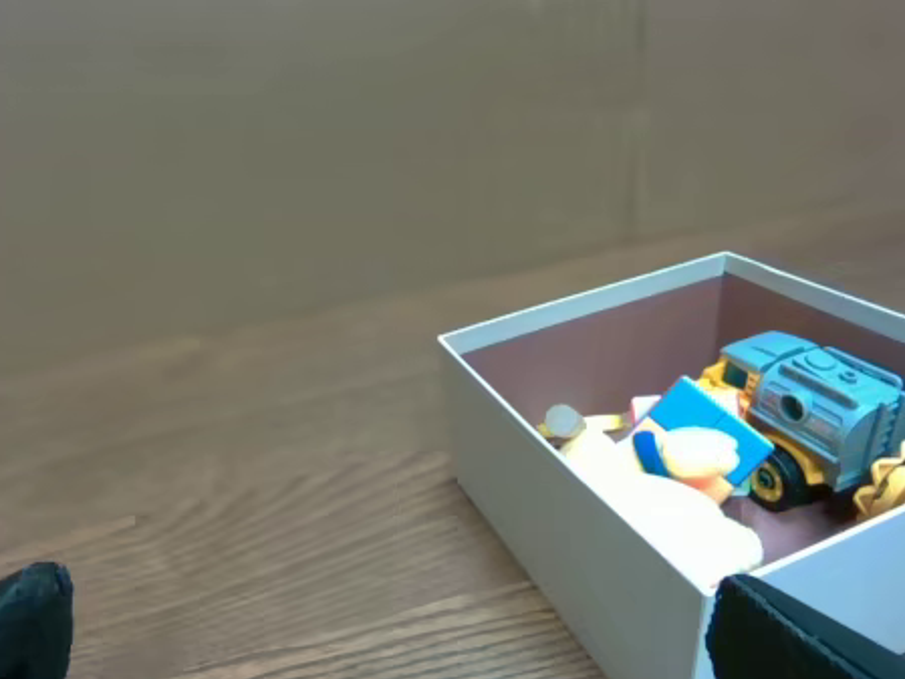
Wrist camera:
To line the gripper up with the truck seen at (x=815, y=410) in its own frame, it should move 0.185 m right and 0.073 m down.
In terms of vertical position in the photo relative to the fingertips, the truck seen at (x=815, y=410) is further up.
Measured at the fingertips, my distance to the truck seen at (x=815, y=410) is 0.268 m.
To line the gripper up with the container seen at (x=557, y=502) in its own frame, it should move 0.062 m right and 0.087 m down.
